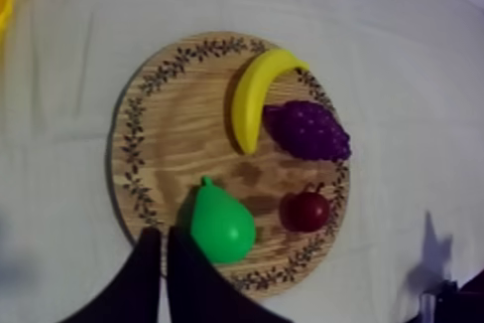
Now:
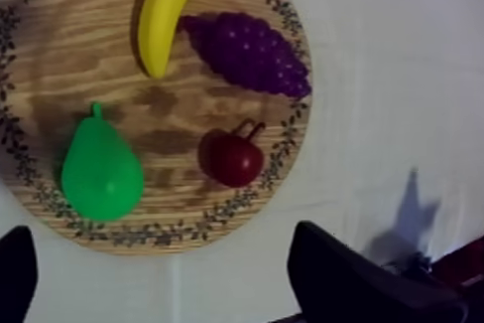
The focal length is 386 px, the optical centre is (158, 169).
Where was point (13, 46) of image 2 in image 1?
[141, 129]
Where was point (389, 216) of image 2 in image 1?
[416, 252]
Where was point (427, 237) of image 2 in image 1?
[449, 266]
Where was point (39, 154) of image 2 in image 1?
[165, 218]
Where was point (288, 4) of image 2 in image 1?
[323, 94]
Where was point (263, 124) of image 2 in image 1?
[322, 184]
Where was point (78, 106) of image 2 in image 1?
[192, 180]
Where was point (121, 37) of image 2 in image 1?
[218, 125]
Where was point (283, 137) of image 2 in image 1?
[335, 194]
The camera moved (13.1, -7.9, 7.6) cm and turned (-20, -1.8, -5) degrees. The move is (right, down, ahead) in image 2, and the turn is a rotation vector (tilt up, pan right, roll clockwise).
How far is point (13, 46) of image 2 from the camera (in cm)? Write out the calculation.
Match in image 1: (141, 129)
Lens distortion: too large to triangulate
Depth by eye ≈ 30.7 cm
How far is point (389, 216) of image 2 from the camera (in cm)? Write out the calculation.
Match in image 1: (416, 252)
Lens distortion: too large to triangulate
Depth by eye ≈ 48.9 cm
